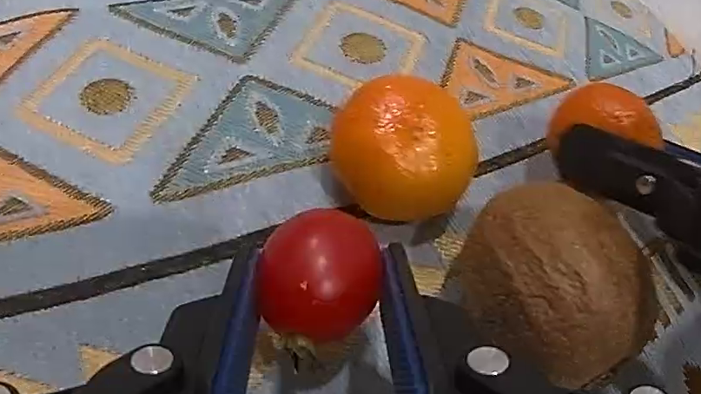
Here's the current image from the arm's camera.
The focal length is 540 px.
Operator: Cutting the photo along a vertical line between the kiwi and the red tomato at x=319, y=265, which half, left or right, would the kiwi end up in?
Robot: right
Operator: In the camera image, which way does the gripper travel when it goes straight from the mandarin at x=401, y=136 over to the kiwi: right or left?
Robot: right
